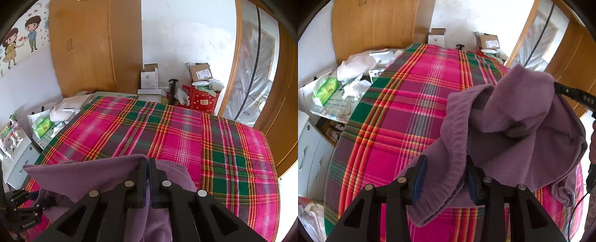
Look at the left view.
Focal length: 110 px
the plaid bedspread @ <167, 134> range from camera ... 30 cm
the spot at <244, 116> distance from viewpoint ... 130 cm
distance between the spot at <149, 169> and the plaid bedspread @ <167, 134> ... 21 cm
straight-line distance the spot at <166, 81> to the spot at <50, 142> ... 120 cm
the spot at <123, 189> distance to camera ... 7 cm
more distant: the spot at <220, 90> or the spot at <166, 81> ... The spot at <166, 81>
greater camera distance (the spot at <50, 142>, the spot at <57, 111>) ... The spot at <57, 111>
